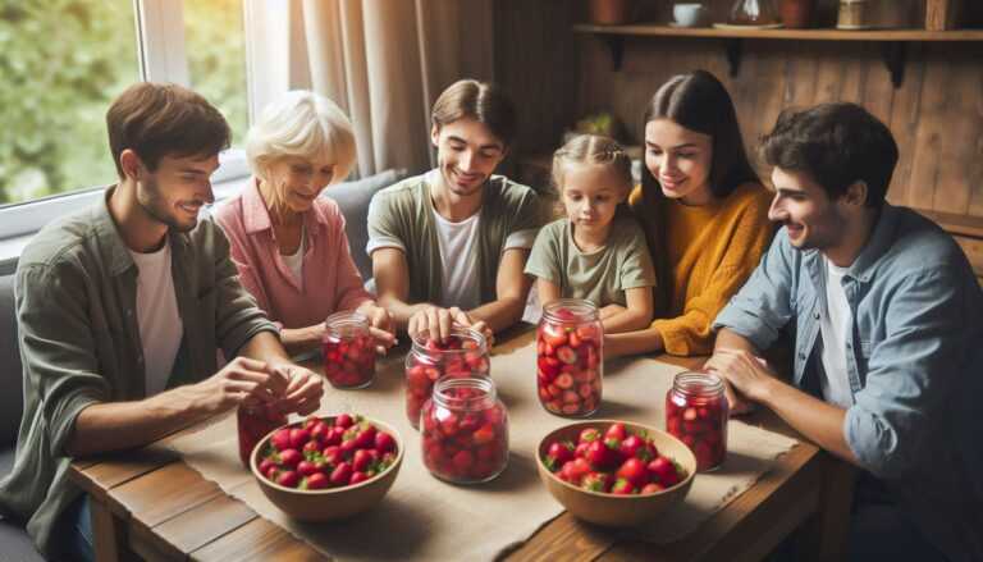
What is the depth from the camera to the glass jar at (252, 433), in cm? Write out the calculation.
Opposite edges: (283, 412), (241, 462)
Physical size parallel to the image plane ≈ 9.5 cm
Size in the image = √((283 - 241)² + (462 - 412)²) = 65 px
Focal length ≈ 910 px
Distance = focal length · physical size / size in the image = 910 · 9.5 / 65 = 133.0 cm
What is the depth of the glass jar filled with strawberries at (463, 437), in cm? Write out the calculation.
Opposite edges: (463, 377), (463, 485)
Physical size parallel to the image plane ≈ 15.2 cm
Size in the image = 485 - 377 = 108 px
Distance = focal length · physical size / size in the image = 910 · 15.2 / 108 = 128.1 cm
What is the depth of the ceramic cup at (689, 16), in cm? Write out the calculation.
Opposite edges: (672, 13), (702, 13)
Physical size parallel to the image plane ≈ 10.9 cm
Size in the image = 702 - 672 = 30 px
Distance = focal length · physical size / size in the image = 910 · 10.9 / 30 = 330.6 cm
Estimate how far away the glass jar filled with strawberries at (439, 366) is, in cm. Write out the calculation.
Opposite edges: (404, 404), (486, 343)
Physical size parallel to the image plane ≈ 16.4 cm
Size in the image = √((486 - 404)² + (404 - 343)²) = 102 px
Distance = focal length · physical size / size in the image = 910 · 16.4 / 102 = 146.3 cm
